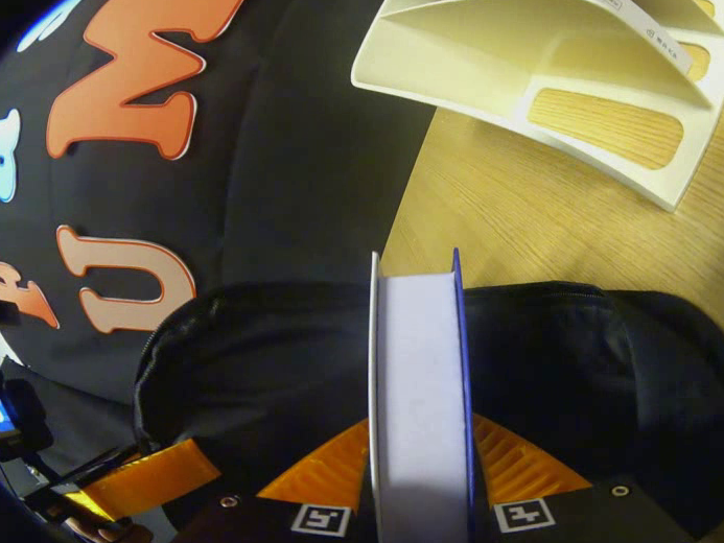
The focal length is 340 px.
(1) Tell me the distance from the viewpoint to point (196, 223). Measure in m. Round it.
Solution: 0.52 m or so.
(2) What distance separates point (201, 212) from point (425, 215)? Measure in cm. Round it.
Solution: About 37 cm apart.
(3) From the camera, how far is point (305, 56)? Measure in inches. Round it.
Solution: I'd say 15 in.
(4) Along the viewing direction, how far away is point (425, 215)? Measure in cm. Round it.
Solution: 49 cm or so.
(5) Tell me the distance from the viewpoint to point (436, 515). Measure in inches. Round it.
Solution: It's 3 in away.
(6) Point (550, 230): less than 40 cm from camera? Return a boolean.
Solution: true
